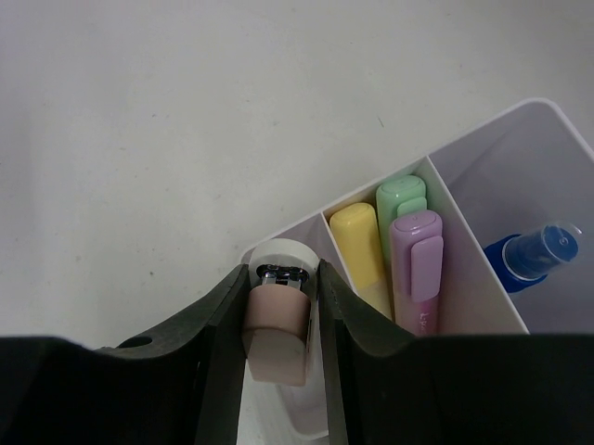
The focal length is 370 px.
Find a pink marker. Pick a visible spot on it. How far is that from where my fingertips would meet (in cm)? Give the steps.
Where the fingertips would meet: pixel (285, 272), depth ≈ 14.9 cm
Pink marker: pixel (415, 232), depth ≈ 15.5 cm
Ahead = object depth − fingertip depth = 15.5 − 14.9 = 0.6 cm
Right of the fingertips ≈ 5.4 cm
Down from the fingertips ≈ -1.6 cm
Distance = √(ahead² + right² + down²) = √(0.6² + 5.4² + (-1.6)²) = 5.7 cm
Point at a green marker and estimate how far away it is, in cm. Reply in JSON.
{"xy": [401, 195], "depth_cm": 16.4}
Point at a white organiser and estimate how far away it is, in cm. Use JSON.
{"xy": [518, 173], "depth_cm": 16.8}
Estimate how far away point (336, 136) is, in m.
0.299
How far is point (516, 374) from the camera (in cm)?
3.3
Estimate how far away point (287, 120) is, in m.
0.306
